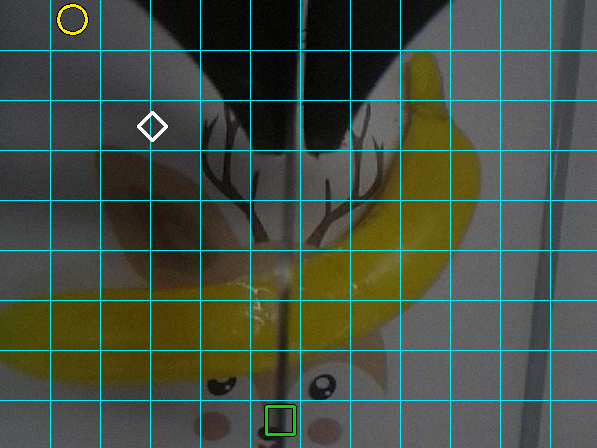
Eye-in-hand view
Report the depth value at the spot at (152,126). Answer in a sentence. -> The depth of the spot at (152,126) is 9.7 in.
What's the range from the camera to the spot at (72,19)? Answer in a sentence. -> The camera depth at the spot at (72,19) is 9.6 in.
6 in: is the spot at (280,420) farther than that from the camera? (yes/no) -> Yes.
